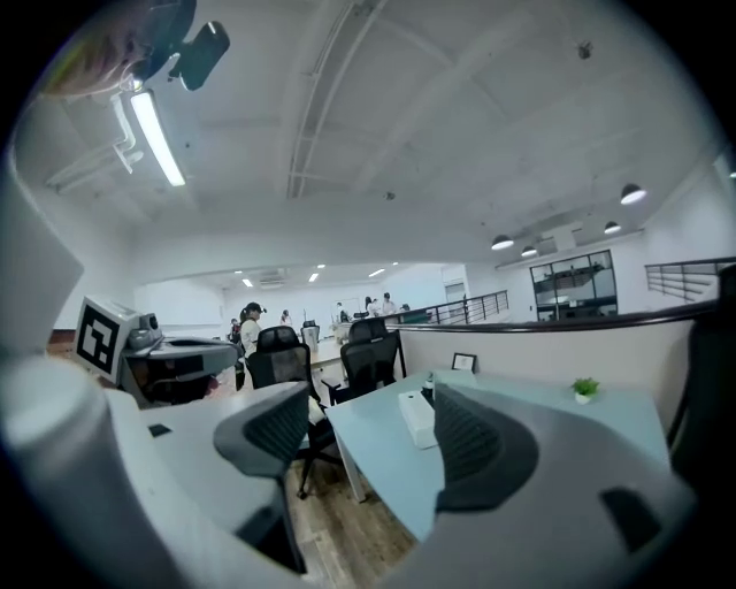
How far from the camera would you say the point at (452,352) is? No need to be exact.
It's about 1.05 m away.

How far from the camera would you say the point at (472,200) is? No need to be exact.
It's about 3.44 m away.

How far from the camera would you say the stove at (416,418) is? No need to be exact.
It's about 0.51 m away.

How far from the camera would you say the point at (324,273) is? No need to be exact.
It's about 4.84 m away.

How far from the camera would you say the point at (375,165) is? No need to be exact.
It's about 2.46 m away.

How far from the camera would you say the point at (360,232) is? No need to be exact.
It's about 3.23 m away.

